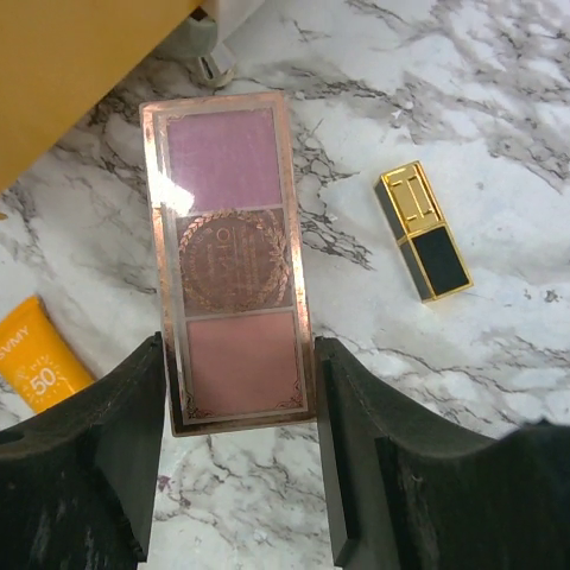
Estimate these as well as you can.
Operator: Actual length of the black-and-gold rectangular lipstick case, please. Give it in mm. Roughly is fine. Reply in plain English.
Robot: At its longest, the black-and-gold rectangular lipstick case measures roughly 73 millimetres.
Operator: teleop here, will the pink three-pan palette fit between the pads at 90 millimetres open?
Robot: yes
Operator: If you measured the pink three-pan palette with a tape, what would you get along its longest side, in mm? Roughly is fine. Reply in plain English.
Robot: The true length of the pink three-pan palette, not its pixel size, is 103 millimetres.
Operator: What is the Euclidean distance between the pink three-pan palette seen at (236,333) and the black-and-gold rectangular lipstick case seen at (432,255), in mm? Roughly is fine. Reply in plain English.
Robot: The actual distance between the pink three-pan palette seen at (236,333) and the black-and-gold rectangular lipstick case seen at (432,255) is close to 145 millimetres.
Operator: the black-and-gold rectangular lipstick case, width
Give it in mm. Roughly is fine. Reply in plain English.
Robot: The physical width of the black-and-gold rectangular lipstick case comes out to 27 millimetres.
